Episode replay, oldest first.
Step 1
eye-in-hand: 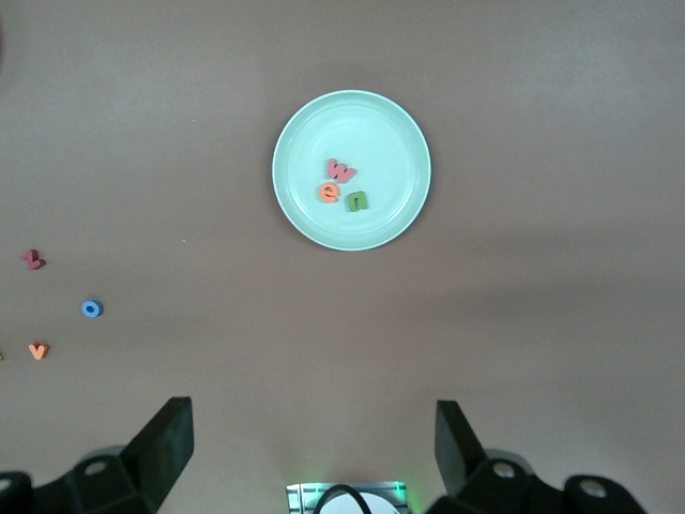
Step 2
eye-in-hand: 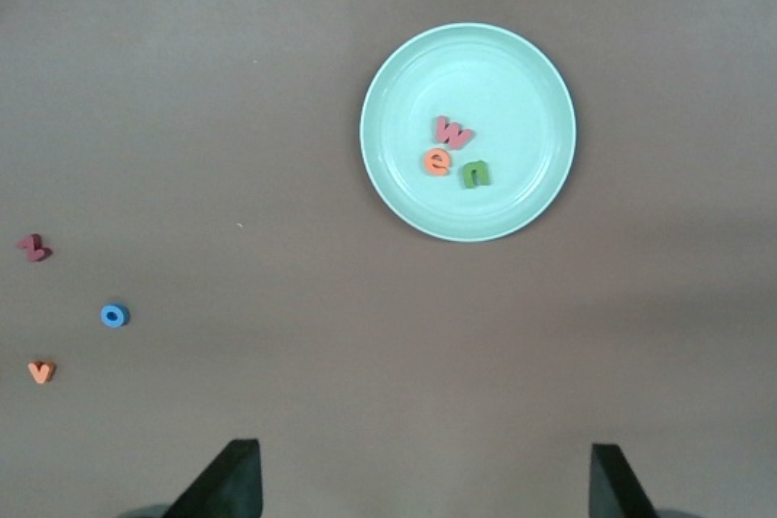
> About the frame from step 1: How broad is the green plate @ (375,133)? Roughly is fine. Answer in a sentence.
Width-wise, the green plate @ (375,133) comes in at 0.20m.
